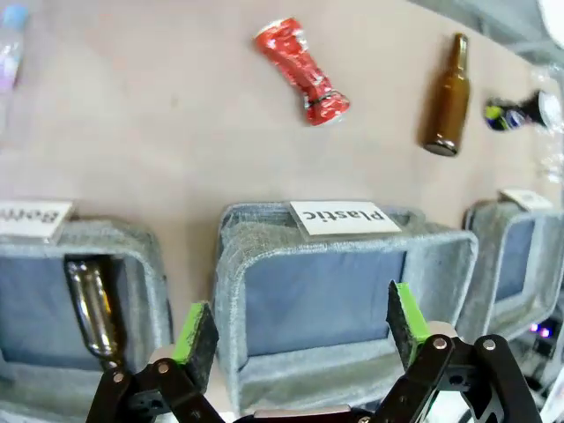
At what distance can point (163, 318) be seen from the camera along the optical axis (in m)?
0.280

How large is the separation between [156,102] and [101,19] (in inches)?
5.00

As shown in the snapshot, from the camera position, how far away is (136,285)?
1.047 ft

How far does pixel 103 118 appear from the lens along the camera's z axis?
290mm

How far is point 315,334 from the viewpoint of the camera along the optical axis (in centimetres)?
39.7

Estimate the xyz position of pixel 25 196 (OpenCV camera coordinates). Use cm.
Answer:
(-28.8, -2.3, 27.3)

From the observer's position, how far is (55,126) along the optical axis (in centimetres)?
27.4

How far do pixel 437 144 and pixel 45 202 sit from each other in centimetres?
47.2

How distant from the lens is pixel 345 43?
1.162 feet

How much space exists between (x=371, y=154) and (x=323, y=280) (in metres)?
0.168

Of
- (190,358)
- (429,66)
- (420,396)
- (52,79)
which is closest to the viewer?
(420,396)

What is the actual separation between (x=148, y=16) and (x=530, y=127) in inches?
26.74

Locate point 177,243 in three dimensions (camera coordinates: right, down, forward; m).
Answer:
(-0.115, 0.030, 0.335)

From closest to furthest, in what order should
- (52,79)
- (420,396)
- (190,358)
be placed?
1. (420,396)
2. (190,358)
3. (52,79)

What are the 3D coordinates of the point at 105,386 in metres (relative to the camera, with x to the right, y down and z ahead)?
(-0.057, 0.055, 0.082)

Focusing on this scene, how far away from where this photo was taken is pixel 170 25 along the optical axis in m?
0.293

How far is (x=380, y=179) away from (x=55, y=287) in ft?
1.376

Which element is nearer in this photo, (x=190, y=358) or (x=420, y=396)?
(x=420, y=396)

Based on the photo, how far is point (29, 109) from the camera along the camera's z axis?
0.851 ft

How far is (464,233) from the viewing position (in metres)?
0.313

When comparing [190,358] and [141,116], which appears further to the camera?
[141,116]

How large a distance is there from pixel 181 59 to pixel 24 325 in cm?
37.2

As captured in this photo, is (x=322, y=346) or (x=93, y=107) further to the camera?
(x=322, y=346)
